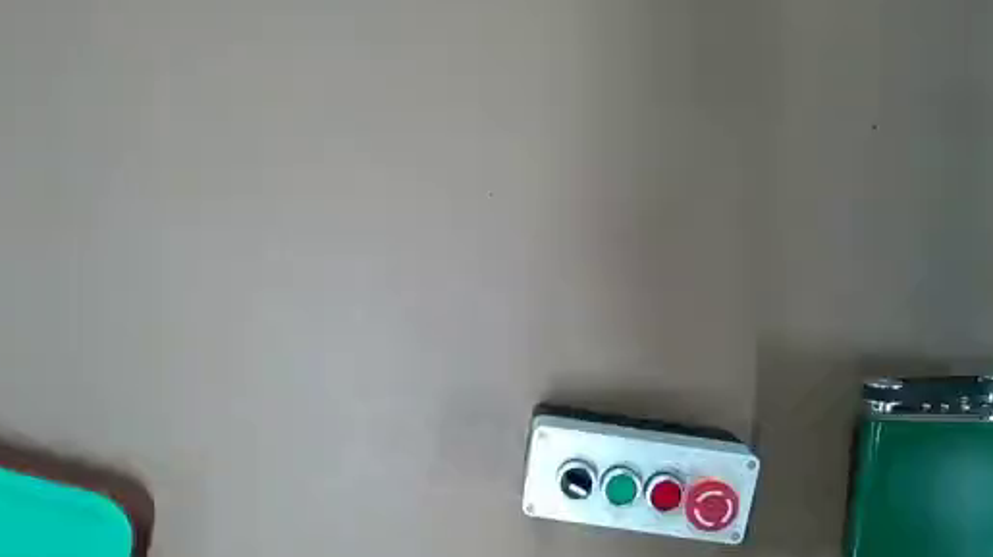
Query: Suppose the image is mirrored across its vertical midline. Is the red button at x=712, y=505 then right or left of centre?
Result: left
Query: If the photo were rotated a quarter turn clockwise, would the red button at x=712, y=505 end up nearer the bottom or top?
Result: bottom
